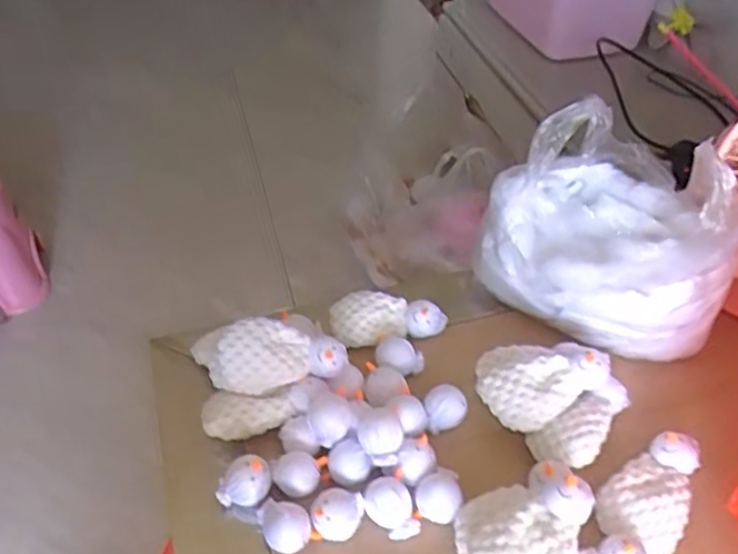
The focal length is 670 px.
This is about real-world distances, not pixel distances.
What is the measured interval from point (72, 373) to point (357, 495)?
114.4 cm

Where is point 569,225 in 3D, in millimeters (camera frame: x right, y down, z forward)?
(133, -34, 450)

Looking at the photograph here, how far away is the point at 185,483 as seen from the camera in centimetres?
38.4

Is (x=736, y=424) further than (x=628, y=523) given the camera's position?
Yes

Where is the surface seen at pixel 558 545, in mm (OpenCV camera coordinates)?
(92, 130, 328)

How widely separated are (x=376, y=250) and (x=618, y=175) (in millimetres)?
1088

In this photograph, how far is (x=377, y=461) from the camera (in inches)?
14.63

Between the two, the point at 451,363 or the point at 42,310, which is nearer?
the point at 451,363

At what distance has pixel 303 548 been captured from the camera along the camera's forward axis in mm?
357

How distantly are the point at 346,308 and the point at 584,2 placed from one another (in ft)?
3.386

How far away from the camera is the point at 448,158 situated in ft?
4.543

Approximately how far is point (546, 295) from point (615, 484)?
12.9cm

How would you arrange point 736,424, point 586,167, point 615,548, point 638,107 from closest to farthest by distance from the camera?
point 615,548
point 736,424
point 586,167
point 638,107

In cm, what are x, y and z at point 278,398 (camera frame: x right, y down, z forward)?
(-5.4, 7.3, 39.9)

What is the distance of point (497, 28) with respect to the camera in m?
1.575

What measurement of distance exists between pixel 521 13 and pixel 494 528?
1305 mm

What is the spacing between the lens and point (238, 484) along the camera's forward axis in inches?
14.35

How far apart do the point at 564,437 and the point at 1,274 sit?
1317mm

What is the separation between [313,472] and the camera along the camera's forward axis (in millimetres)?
372

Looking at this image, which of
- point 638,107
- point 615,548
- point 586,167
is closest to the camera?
point 615,548

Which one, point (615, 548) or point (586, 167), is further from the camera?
point (586, 167)

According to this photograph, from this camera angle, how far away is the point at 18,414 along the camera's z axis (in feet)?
4.351

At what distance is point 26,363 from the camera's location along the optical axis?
136.4 centimetres
